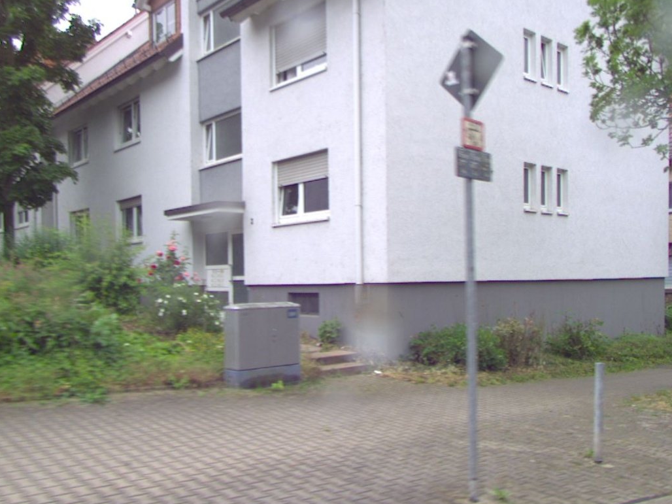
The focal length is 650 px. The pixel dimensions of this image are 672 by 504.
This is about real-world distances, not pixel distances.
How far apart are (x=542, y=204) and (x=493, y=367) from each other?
15.1ft

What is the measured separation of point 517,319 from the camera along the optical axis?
1205cm

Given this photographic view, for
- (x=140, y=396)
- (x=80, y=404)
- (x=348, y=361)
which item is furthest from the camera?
(x=348, y=361)

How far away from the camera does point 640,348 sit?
1468cm

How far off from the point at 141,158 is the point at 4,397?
11.9m

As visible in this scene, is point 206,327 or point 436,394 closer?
point 436,394

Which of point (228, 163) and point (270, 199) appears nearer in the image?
point (270, 199)

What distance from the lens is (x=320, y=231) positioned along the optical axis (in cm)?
1242

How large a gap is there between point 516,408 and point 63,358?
5.72 meters

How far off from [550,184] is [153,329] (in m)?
9.25

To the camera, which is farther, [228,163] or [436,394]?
[228,163]

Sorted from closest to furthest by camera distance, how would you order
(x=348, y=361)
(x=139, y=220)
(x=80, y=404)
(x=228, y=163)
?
1. (x=80, y=404)
2. (x=348, y=361)
3. (x=228, y=163)
4. (x=139, y=220)

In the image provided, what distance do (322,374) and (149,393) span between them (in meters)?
3.02

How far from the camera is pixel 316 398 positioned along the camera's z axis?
26.6ft

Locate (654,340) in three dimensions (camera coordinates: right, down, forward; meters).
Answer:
(7.55, 2.05, 16.07)

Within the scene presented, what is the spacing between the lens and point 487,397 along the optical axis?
29.6ft

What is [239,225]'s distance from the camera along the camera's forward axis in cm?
1489

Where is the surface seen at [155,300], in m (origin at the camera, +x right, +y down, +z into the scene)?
(-3.01, 0.77, 10.62)

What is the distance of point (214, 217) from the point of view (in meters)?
15.5

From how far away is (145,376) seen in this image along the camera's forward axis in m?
8.10

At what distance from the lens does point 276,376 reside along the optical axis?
29.1ft

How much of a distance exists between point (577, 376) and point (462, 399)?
393 cm

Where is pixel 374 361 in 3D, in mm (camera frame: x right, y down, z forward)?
(634, 1768, 10832)
